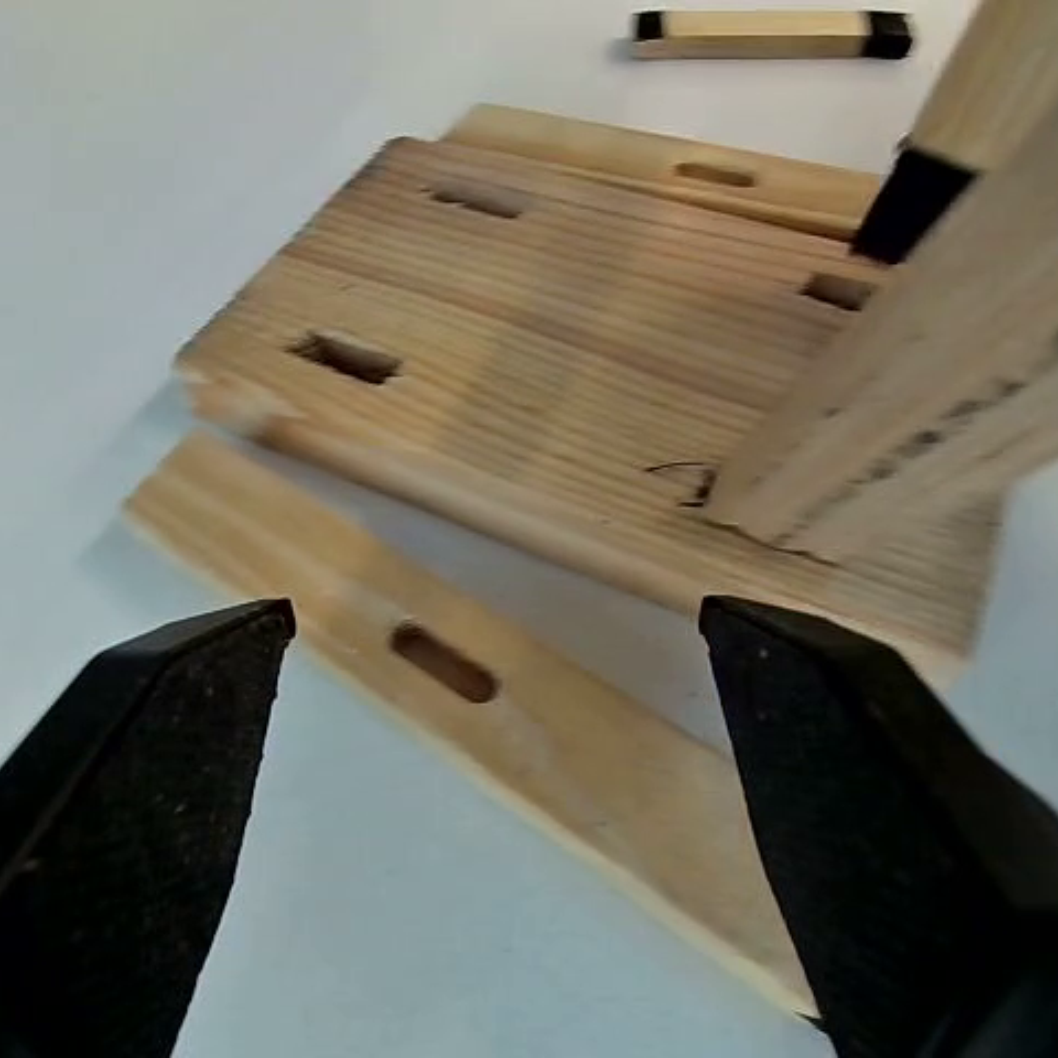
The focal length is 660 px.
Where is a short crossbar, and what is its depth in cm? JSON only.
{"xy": [772, 34], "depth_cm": 30.6}
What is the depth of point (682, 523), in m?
0.160
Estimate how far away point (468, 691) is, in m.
0.153
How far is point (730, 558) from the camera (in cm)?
15.5
